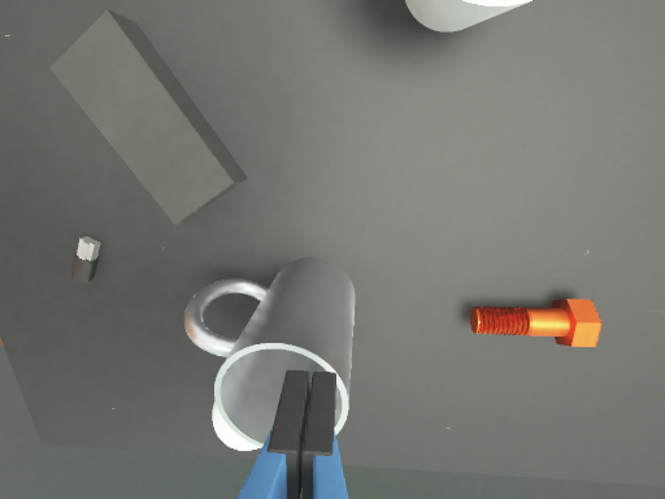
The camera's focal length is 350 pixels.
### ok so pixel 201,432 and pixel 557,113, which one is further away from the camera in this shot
pixel 201,432

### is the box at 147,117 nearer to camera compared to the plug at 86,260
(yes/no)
Yes.

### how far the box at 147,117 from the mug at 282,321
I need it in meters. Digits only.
0.150

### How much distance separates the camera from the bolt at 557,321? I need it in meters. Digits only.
0.235

